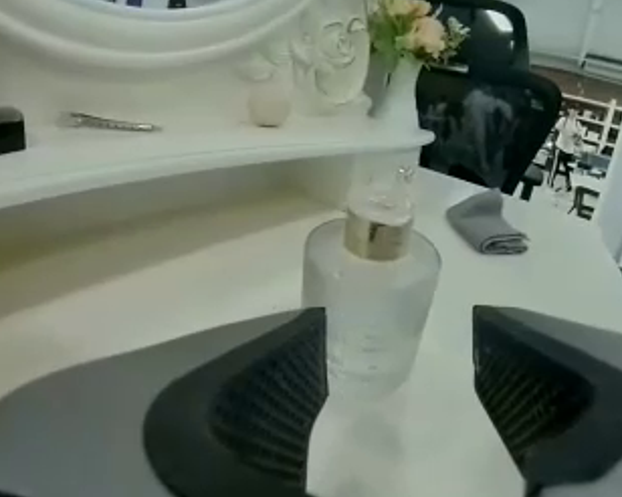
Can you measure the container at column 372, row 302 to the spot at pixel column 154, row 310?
about 15.1 centimetres

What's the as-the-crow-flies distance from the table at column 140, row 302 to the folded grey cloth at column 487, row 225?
about 32.0 centimetres

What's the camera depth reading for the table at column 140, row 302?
about 20.9 centimetres

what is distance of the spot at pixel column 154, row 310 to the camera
about 20.5 centimetres

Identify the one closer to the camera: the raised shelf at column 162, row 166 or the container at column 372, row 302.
the container

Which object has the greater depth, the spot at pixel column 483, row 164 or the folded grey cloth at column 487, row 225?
the spot at pixel column 483, row 164

